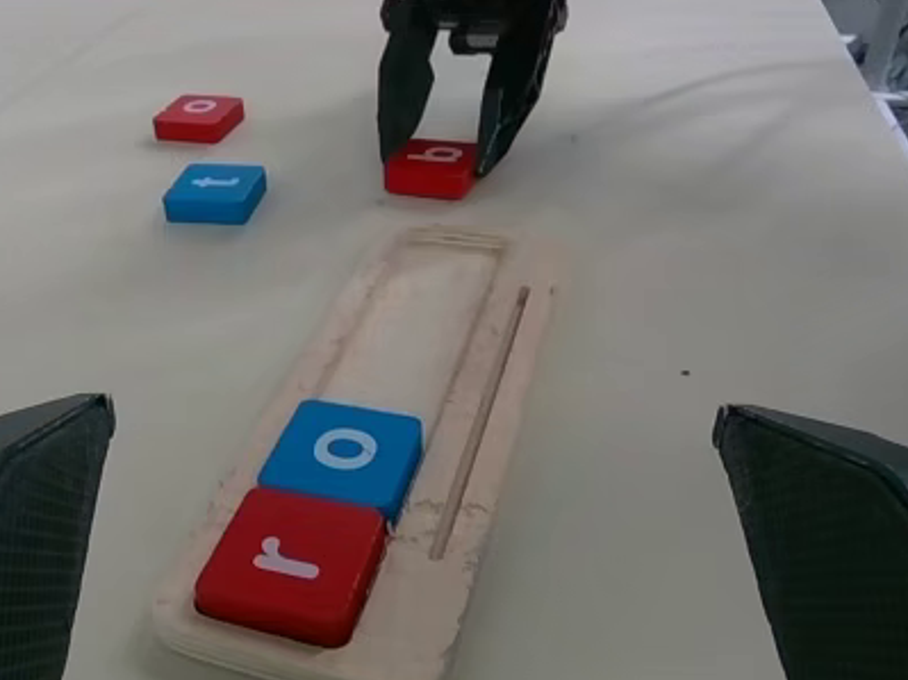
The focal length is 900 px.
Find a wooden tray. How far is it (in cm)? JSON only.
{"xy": [435, 330], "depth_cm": 25.5}
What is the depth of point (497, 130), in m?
0.325
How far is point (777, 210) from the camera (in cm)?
30.6
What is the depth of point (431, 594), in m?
0.179
